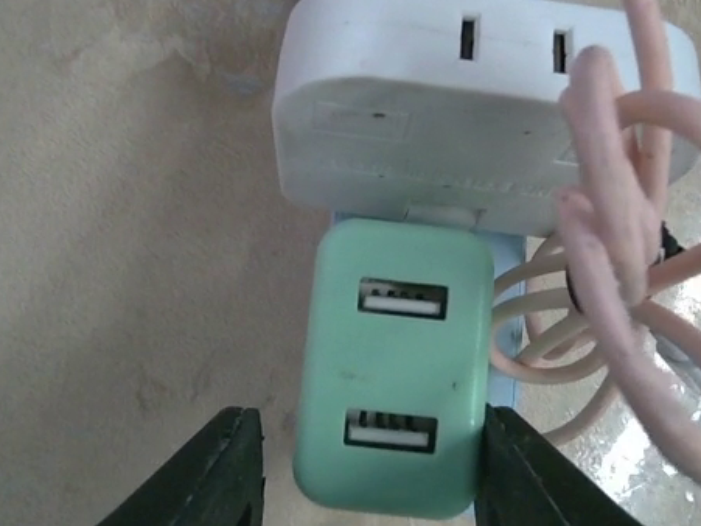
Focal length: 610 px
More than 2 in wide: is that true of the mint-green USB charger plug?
no

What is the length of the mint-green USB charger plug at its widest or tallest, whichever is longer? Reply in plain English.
The longest measurement of the mint-green USB charger plug is around 1.6 in.

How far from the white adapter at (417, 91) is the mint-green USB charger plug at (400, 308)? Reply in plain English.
The Euclidean distance from the mint-green USB charger plug at (400, 308) to the white adapter at (417, 91) measures 1.2 in.

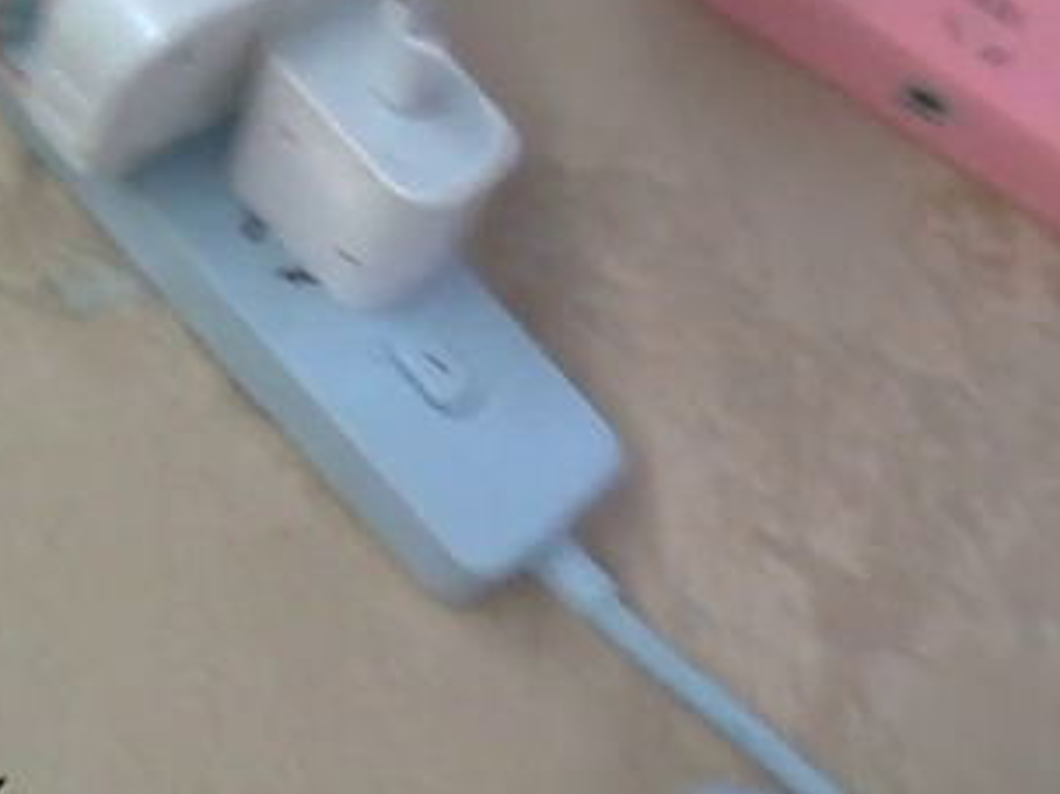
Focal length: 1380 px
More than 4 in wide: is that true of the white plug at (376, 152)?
no

